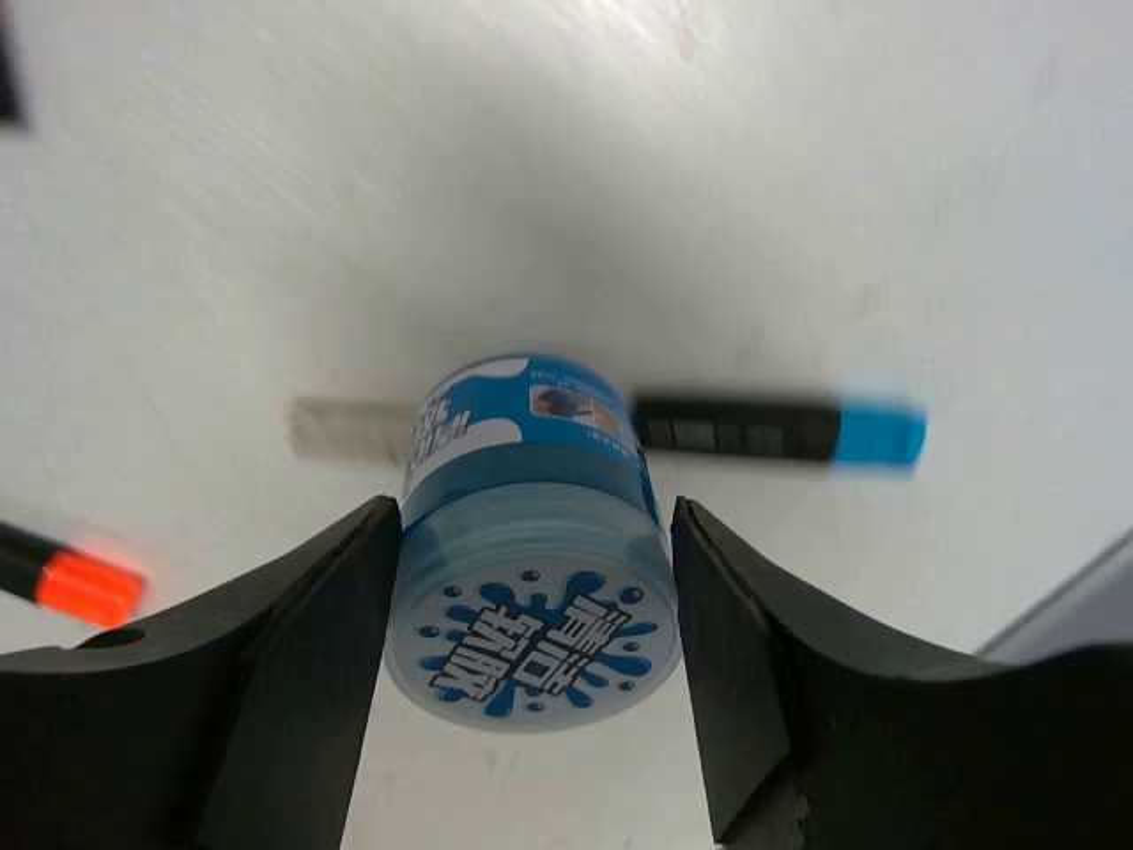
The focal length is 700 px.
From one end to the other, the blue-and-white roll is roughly 94 mm.
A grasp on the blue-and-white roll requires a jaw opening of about 55 mm.
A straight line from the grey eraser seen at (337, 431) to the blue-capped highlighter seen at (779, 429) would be 158 mm long.
